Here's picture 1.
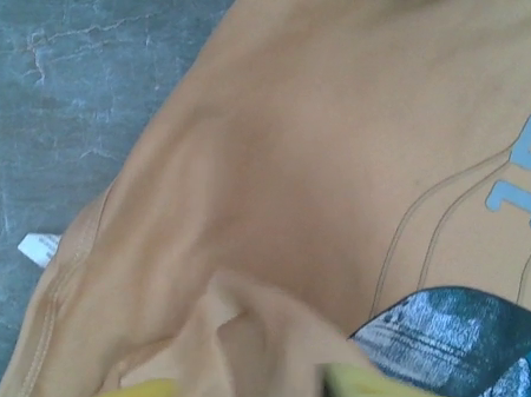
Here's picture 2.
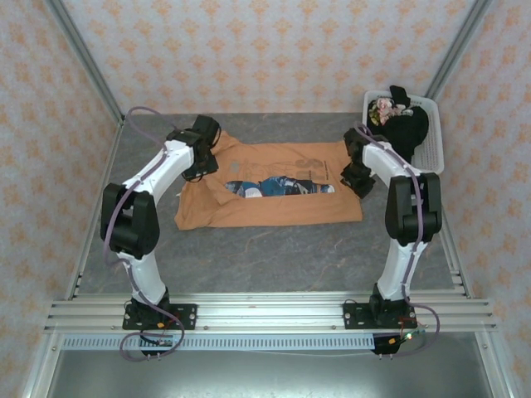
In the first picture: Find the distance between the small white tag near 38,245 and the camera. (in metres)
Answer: Somewhere near 0.194m.
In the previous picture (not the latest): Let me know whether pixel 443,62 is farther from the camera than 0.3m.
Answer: No
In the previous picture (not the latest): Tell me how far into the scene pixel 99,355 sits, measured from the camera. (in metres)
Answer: That's 0.196m.
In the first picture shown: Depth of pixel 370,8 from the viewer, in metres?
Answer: Approximately 0.197m.
